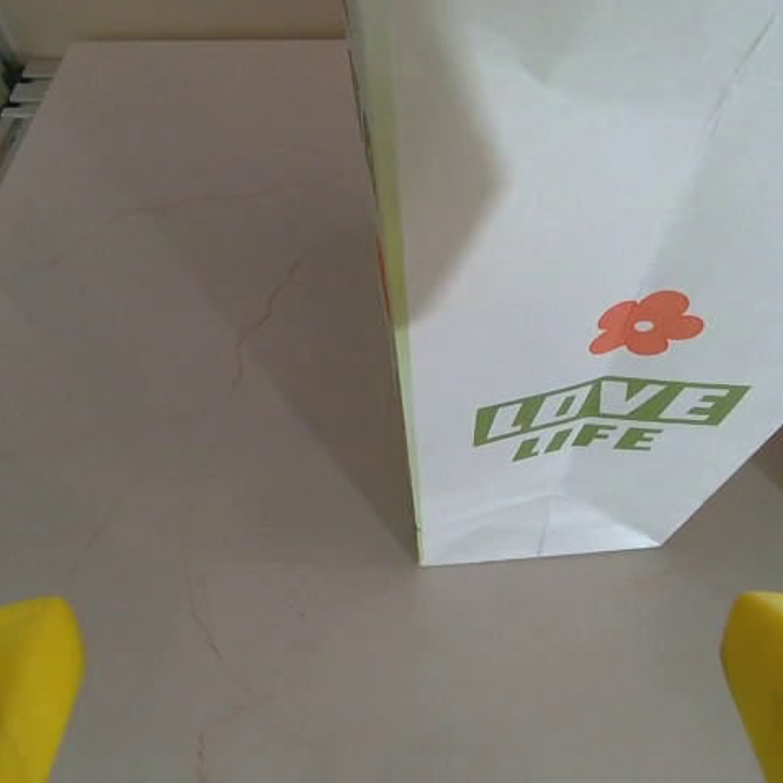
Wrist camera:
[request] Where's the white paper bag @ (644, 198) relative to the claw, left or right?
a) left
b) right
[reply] b
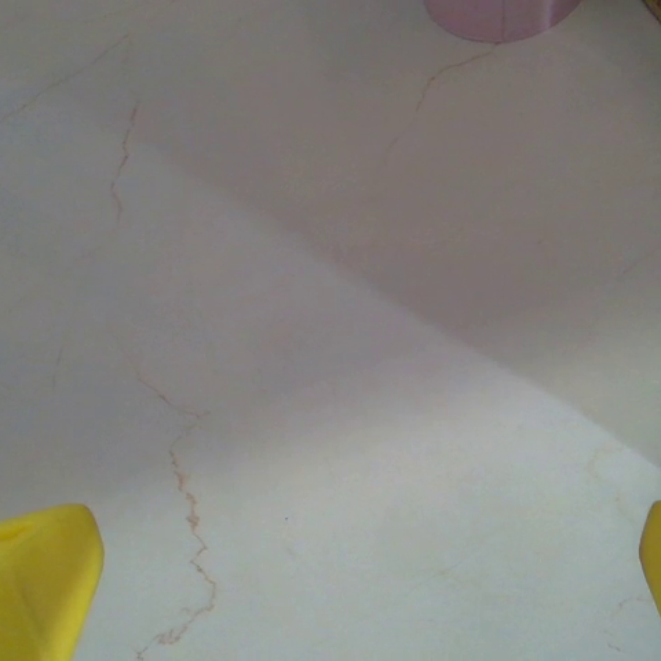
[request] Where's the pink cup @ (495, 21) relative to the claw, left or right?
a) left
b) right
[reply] b
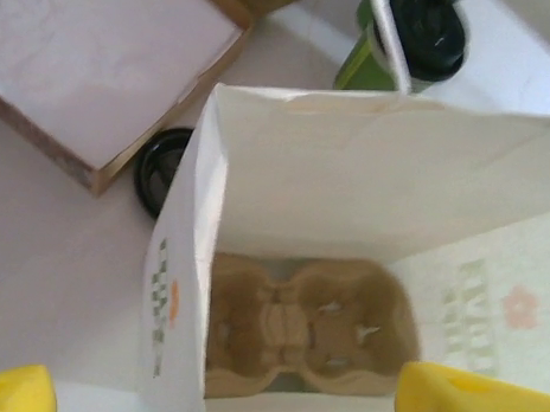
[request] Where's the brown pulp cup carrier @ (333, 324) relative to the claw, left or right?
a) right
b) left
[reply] a
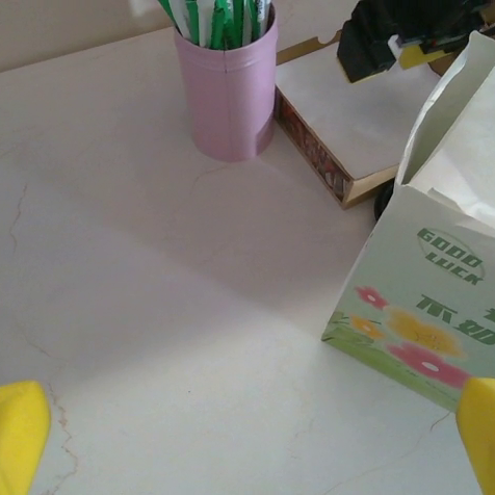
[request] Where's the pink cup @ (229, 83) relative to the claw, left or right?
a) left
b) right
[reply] a
